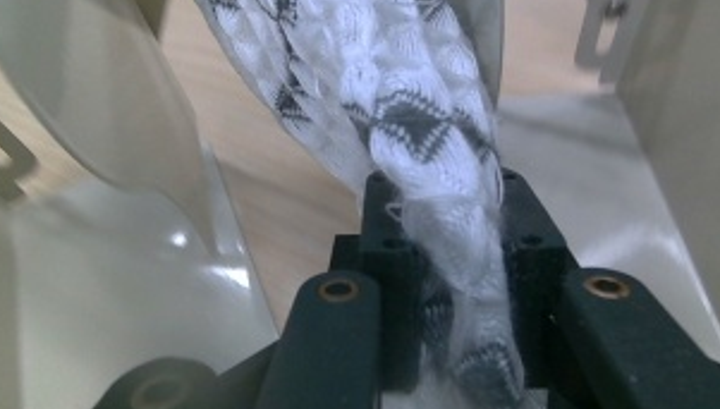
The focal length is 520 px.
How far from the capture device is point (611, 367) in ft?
0.19

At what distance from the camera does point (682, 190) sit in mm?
183

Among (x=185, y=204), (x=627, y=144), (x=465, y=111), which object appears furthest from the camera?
(x=627, y=144)

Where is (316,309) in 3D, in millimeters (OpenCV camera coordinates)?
(-5, 14, 70)

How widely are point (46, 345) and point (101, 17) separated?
124 mm

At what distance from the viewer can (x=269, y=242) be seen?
207mm

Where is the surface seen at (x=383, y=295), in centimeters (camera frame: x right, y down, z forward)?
(0.4, 1.4, 8.0)

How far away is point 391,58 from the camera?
0.295ft

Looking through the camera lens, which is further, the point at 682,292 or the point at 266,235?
the point at 266,235

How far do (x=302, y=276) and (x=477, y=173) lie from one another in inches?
4.86

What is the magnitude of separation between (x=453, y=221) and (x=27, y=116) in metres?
0.26

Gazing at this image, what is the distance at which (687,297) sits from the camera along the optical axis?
0.17 m

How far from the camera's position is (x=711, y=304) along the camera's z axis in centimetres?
17.1

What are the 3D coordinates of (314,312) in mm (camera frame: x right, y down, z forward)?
(-6, 14, 69)

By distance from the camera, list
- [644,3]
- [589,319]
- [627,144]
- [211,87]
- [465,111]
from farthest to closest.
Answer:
1. [211,87]
2. [627,144]
3. [644,3]
4. [465,111]
5. [589,319]

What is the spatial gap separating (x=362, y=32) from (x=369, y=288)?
4.6 cm

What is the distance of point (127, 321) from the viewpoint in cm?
19.6

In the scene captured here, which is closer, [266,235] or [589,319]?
[589,319]

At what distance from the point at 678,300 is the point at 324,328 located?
15.8cm

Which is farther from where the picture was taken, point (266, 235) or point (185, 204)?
point (266, 235)

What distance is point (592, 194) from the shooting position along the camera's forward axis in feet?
0.65

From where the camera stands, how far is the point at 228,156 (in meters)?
0.23

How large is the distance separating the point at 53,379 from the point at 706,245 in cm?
23.0
